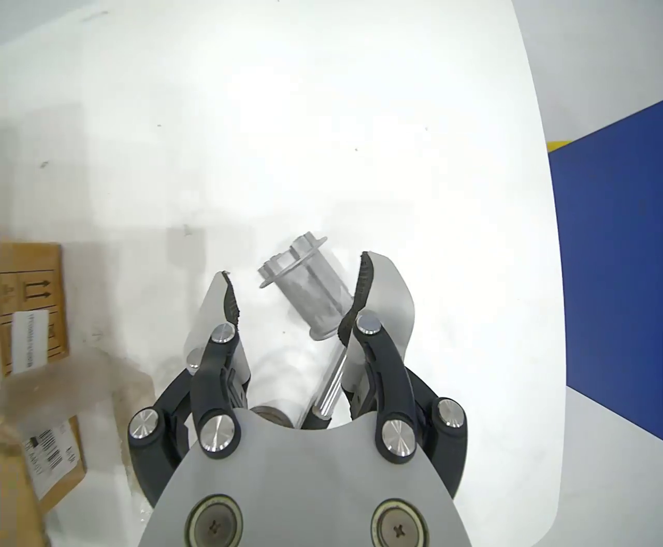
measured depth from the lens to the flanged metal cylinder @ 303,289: 15.7 centimeters.
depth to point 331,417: 19.7 centimeters.
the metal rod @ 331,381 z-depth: 19.5 centimeters.
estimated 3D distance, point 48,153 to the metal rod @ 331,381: 32.0 centimeters.
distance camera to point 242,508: 4.7 centimeters.
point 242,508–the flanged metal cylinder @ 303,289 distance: 11.4 centimeters.
